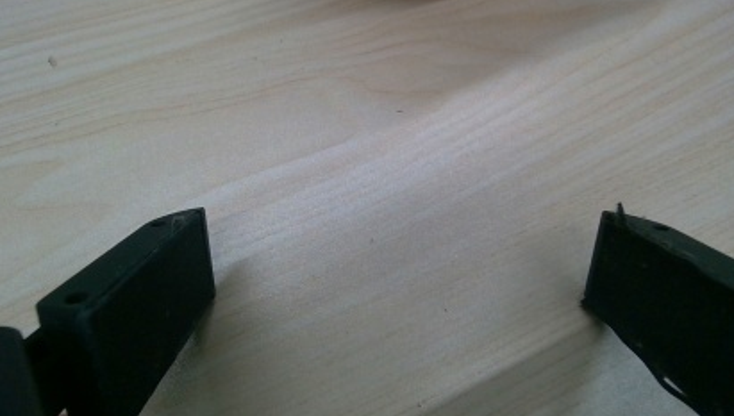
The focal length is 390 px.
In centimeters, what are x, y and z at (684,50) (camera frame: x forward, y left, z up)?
(13.4, -11.0, 5.5)

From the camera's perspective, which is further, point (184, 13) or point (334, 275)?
point (184, 13)

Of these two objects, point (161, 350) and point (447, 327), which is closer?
point (161, 350)

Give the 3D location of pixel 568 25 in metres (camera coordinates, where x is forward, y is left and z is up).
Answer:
(0.140, -0.073, 0.066)

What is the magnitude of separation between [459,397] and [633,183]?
7.9 cm

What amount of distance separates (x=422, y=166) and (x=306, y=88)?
4.7cm

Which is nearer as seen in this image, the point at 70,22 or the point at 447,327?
the point at 447,327

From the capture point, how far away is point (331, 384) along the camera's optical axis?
0.09 m

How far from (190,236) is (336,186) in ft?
0.15

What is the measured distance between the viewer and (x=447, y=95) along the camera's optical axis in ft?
0.41

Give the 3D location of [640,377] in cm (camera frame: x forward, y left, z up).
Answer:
(9.0, -6.3, -3.9)

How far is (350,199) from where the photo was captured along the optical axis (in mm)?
110

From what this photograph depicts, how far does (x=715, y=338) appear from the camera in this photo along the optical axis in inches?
2.39

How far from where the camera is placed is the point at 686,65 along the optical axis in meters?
0.13

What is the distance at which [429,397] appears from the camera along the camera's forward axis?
0.09 meters

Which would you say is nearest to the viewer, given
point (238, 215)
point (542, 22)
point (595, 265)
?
point (595, 265)

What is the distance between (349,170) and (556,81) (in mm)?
76

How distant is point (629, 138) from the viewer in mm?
118

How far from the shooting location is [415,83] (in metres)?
0.13

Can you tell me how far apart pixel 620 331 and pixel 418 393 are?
0.04m

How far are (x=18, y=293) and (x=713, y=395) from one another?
0.493 ft

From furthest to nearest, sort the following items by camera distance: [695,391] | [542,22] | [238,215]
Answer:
[542,22] > [238,215] > [695,391]

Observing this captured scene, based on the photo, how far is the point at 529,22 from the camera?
141 mm
